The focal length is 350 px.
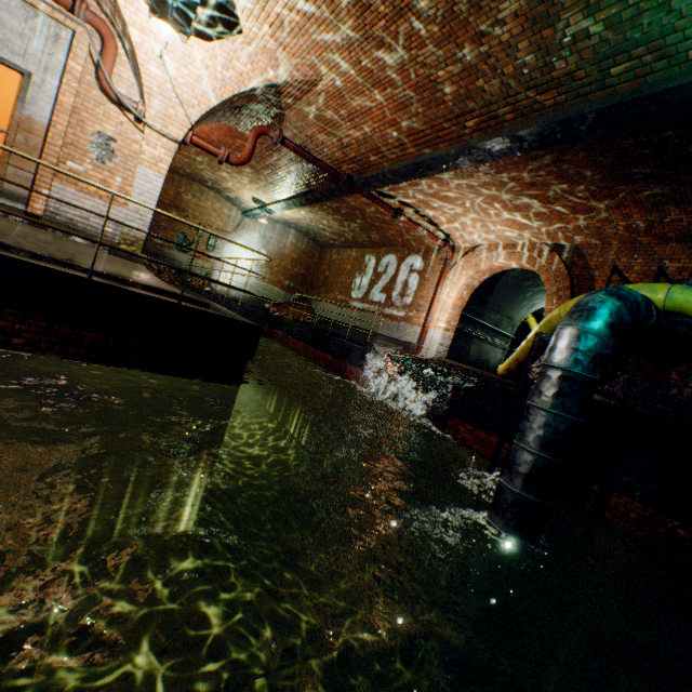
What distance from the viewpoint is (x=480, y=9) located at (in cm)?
430

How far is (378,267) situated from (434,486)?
1011cm

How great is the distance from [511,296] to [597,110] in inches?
404

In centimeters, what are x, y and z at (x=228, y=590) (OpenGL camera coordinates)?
(-216, -452, -638)

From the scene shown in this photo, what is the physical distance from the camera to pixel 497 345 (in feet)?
49.7

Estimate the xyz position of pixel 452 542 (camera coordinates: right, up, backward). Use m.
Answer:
(2.35, -4.33, -7.64)

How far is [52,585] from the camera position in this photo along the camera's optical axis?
526 cm

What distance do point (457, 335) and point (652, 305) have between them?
929 centimetres

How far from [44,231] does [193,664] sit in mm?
7586

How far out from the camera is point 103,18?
244 inches

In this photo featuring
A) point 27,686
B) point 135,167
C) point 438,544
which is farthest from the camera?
point 438,544

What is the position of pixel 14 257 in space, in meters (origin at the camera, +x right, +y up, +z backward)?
(-4.39, 1.17, -4.58)

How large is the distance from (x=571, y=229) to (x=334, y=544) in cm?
1000

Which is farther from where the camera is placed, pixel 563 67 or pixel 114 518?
pixel 114 518

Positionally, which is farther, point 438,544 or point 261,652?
point 438,544

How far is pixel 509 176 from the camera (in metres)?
7.50

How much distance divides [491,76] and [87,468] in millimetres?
8706

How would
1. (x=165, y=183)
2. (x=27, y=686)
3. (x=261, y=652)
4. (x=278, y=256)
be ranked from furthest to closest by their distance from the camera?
(x=278, y=256), (x=165, y=183), (x=261, y=652), (x=27, y=686)

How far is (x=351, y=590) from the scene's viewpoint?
7.62 m

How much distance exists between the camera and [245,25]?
18.2 feet

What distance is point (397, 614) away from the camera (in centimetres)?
711

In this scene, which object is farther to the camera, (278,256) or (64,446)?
(278,256)

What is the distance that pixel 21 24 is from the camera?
562 cm
